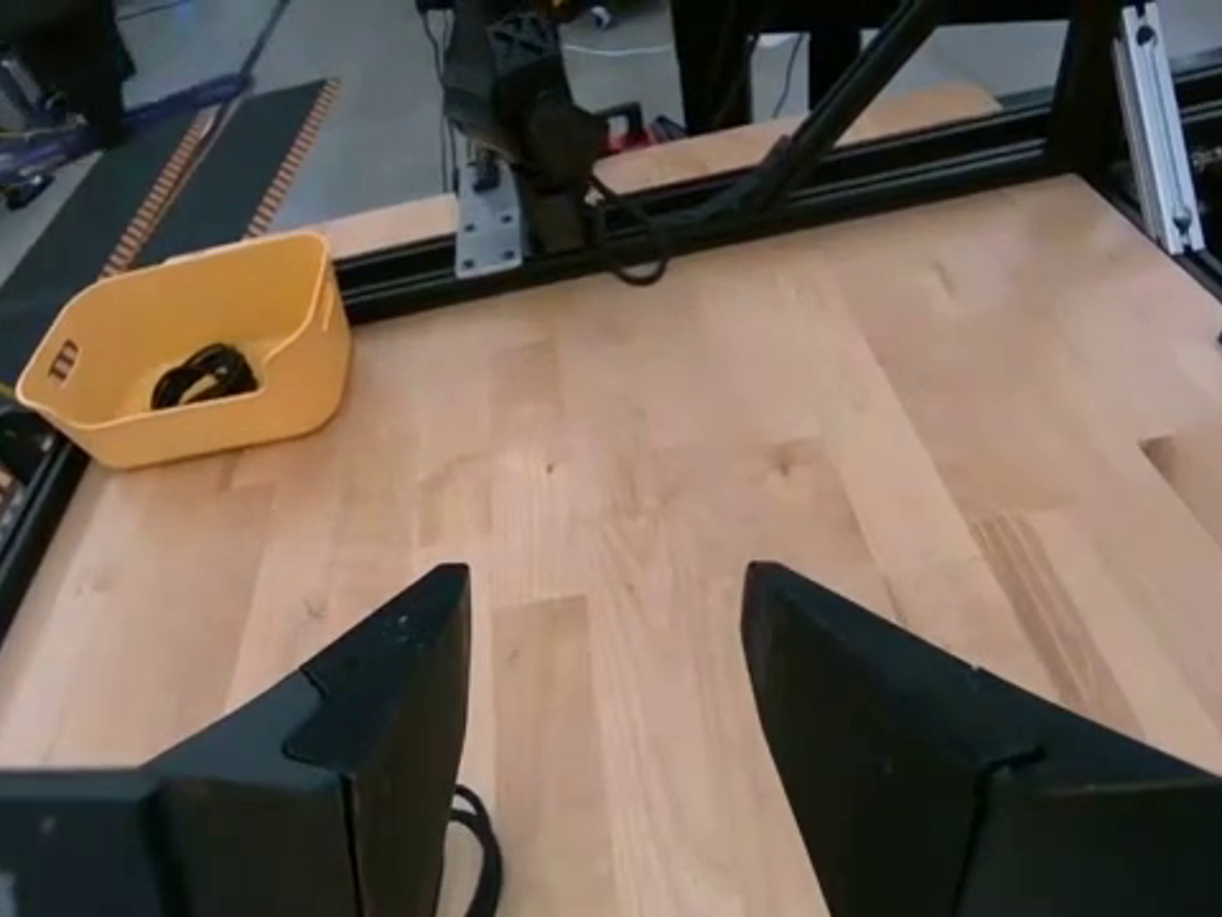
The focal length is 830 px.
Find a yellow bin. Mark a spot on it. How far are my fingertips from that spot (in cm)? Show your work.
Where the fingertips would meet: at (607, 610), depth ≈ 11.0 cm
Yellow bin: at (245, 294), depth ≈ 60.5 cm
Ahead = object depth - fingertip depth = 60.5 - 11.0 = 49.5 cm
Right of the fingertips ≈ -22.0 cm
Down from the fingertips ≈ -14.5 cm
Distance = √(ahead² + right² + down²) = √(49.5² + (-22.0)² + (-14.5)²) = 56.1 cm
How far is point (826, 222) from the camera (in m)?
0.587
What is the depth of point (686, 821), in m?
0.329
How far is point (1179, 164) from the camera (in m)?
0.493
